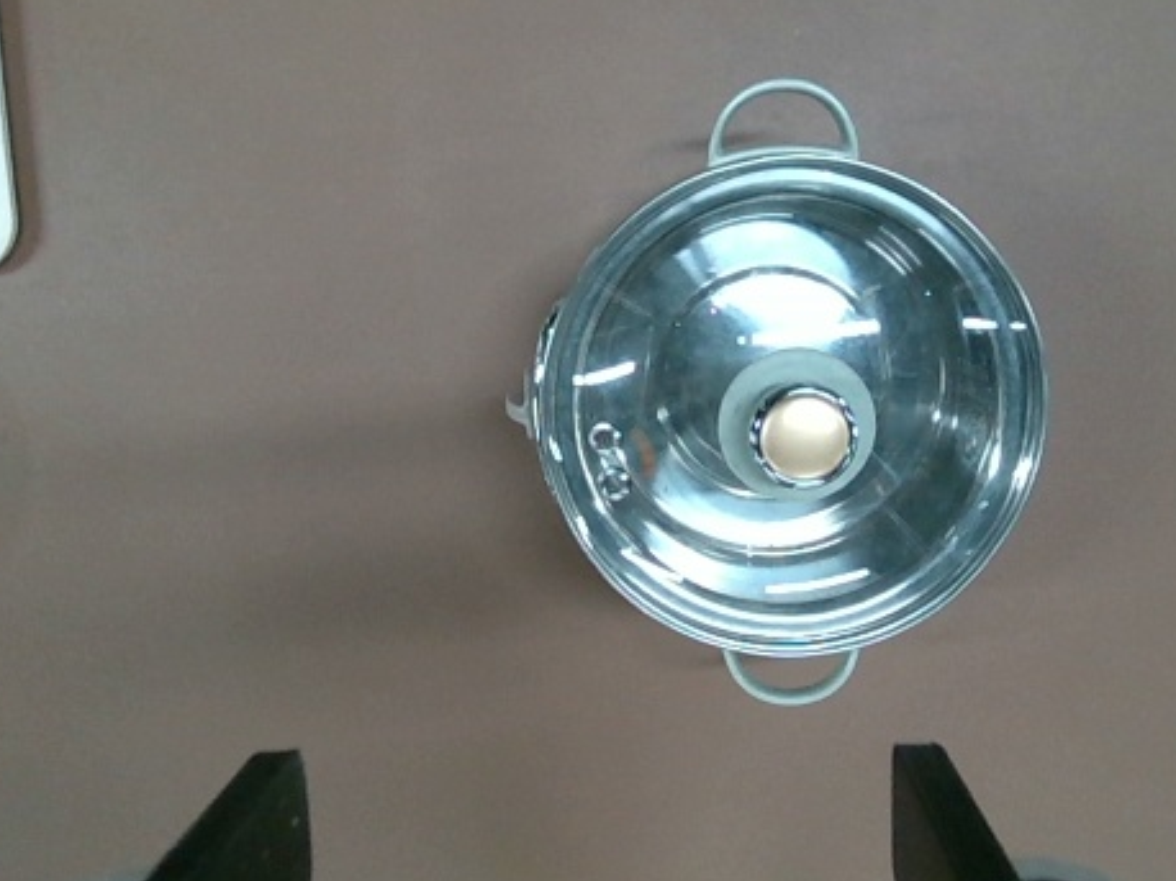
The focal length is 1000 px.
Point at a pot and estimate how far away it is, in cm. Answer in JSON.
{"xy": [781, 409], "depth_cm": 42.1}
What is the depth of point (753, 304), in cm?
57.1
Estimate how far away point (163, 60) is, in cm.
57.8
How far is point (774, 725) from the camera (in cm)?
63.6
